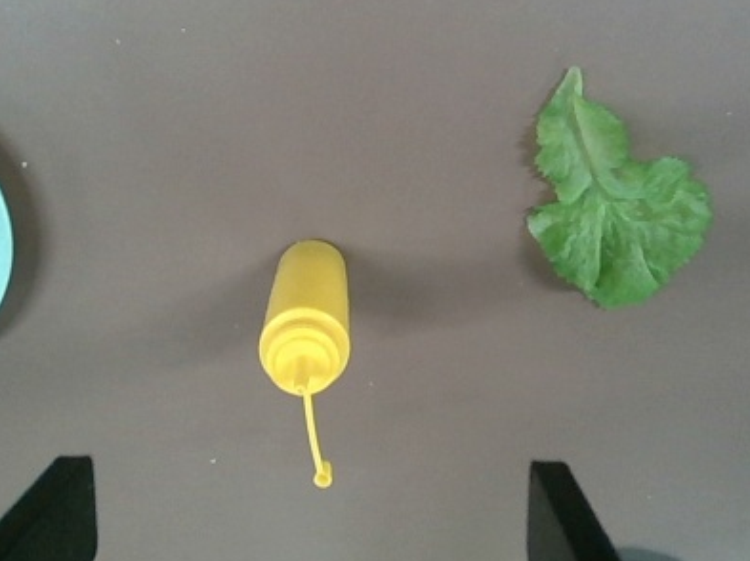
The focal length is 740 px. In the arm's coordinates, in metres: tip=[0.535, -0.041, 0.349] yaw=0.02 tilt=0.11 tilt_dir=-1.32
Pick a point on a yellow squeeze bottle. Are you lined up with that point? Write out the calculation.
Yellow squeeze bottle: pixel (306, 317)
Where the gripper would land: (332, 181)
Error right in the image: about -0.014 m
Error up in the image: about -0.045 m
Image right, in the arm's axes = (cos(yaw), sin(yaw)) = (cos(0.02), sin(0.02)) = (1.000, 0.020)
Image up, in the arm's axes = (-sin(yaw), cos(yaw)) = (-0.020, 1.000)
Move = error right * image right + error up * image up = -0.014 * (1.000, 0.020) + (-0.045) * (-0.020, 1.000) = (-0.013, -0.045) m
Target = tip + move = (0.535, -0.041) + (-0.013, -0.045) = (0.522, -0.086) m
Length of the move = sqrt((-0.013)^2 + (-0.045)^2) = 0.047 m
Lined up (within 0.02 m)? 0.047 >= 0.02, so no
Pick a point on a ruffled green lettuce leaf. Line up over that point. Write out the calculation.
Ruffled green lettuce leaf: pixel (621, 207)
Where the gripper would land: (332, 181)
Error right in the image: about 0.198 m
Error up in the image: about -0.019 m
Image right, in the arm's axes = (cos(yaw), sin(yaw)) = (cos(0.02), sin(0.02)) = (1.000, 0.020)
Image up, in the arm's axes = (-sin(yaw), cos(yaw)) = (-0.020, 1.000)
Move = error right * image right + error up * image up = 0.198 * (1.000, 0.020) + (-0.019) * (-0.020, 1.000) = (0.198, -0.015) m
Target = tip + move = (0.535, -0.041) + (0.198, -0.015) = (0.733, -0.056) m
Length of the move = sqrt(0.198^2 + (-0.015)^2) = 0.199 m
Lined up before moving (within 0.02 m)? 0.199 >= 0.02, so no
